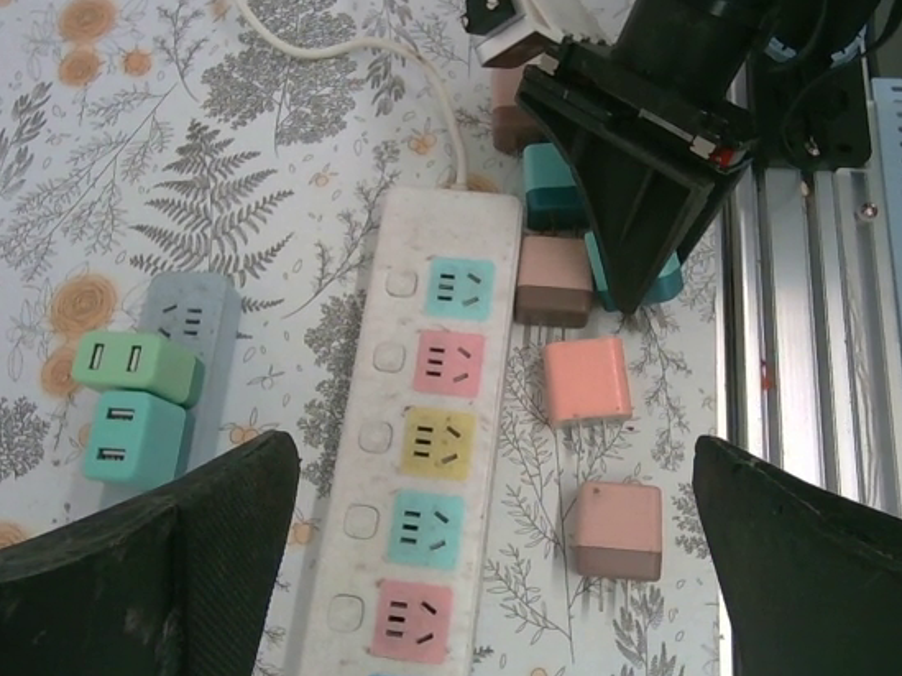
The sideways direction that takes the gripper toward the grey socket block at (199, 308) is left.
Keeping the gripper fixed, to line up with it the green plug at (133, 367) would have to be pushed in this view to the right.
